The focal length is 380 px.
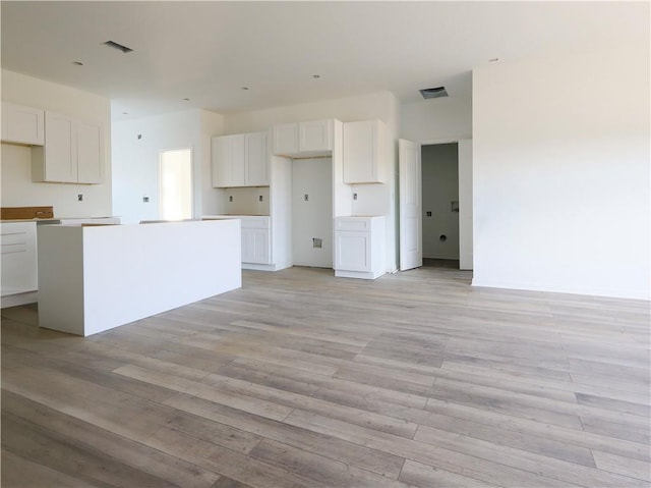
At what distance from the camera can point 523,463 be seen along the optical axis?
1535 mm

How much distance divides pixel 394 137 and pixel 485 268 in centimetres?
268

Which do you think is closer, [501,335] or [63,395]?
[63,395]

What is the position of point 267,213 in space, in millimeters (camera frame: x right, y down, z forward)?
(-1097, -572, 7039)

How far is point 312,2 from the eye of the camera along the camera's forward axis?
3.33 meters

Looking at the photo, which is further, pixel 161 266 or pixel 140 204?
pixel 140 204

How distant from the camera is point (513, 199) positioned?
486 centimetres

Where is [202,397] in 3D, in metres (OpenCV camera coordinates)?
(-0.69, 0.86, 2.10)

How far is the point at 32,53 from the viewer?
171 inches

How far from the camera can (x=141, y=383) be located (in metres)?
2.28

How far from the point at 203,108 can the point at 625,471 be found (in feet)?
23.7

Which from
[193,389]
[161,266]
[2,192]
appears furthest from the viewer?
[2,192]

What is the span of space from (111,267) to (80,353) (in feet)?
2.68

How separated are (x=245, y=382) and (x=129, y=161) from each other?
22.9 ft

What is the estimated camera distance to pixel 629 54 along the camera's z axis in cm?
426

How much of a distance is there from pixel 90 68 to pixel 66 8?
1.60 meters

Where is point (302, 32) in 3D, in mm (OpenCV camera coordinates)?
(-238, -2199, 3902)

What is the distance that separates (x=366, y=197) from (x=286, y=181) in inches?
60.1

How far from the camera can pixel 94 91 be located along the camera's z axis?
227 inches

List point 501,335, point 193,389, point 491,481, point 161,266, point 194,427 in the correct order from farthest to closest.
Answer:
1. point 161,266
2. point 501,335
3. point 193,389
4. point 194,427
5. point 491,481

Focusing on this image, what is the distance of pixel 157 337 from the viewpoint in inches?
122

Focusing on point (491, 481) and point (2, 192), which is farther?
point (2, 192)

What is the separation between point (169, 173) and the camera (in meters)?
7.49
